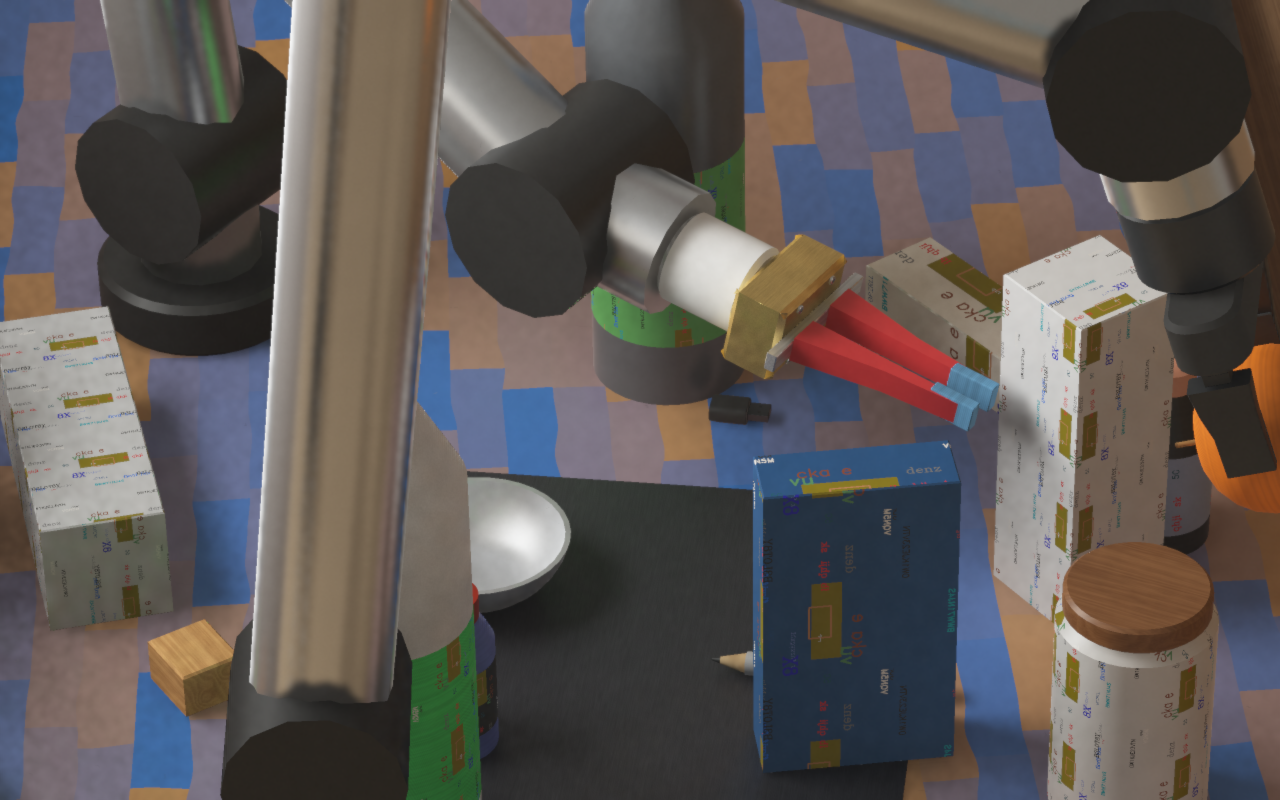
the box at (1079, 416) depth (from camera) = 2.54 m.
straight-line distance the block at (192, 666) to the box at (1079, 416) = 0.48 m.
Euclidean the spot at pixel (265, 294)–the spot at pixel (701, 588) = 0.35 m.
